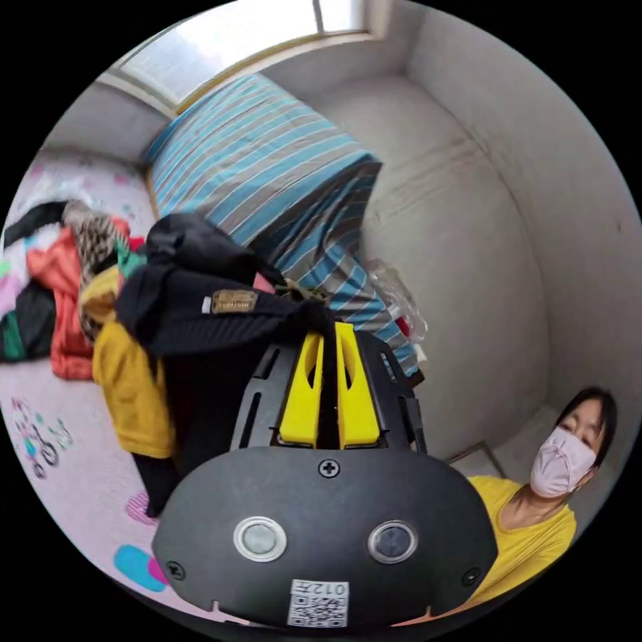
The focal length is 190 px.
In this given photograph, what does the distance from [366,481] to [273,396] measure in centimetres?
4.8

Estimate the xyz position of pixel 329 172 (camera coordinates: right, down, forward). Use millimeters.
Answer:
(23, -579, 567)

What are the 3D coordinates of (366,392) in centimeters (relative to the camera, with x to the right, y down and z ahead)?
(1.9, 2.8, 7.7)

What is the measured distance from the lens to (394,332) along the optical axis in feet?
2.691

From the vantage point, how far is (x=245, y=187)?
55.4cm

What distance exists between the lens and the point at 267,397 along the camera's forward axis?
0.240ft

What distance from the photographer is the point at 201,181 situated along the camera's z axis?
0.535m

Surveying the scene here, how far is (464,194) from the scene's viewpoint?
2.996 ft

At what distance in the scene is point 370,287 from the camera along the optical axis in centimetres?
80.7

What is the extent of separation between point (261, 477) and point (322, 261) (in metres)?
0.785

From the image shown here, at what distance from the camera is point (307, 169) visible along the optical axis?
556mm

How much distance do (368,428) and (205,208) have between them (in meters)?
0.836

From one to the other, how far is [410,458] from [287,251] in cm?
79.6

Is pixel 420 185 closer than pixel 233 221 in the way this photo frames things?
No

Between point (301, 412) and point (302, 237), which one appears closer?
point (301, 412)

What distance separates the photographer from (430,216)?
3.232 ft

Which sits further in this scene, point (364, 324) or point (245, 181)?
point (364, 324)

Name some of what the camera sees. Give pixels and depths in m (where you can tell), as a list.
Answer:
- black knit sweater vest [200, 314]
- mustard-yellow fleece garment [127, 394]
- blue-and-grey striped bedding [281, 180]: 0.561 m
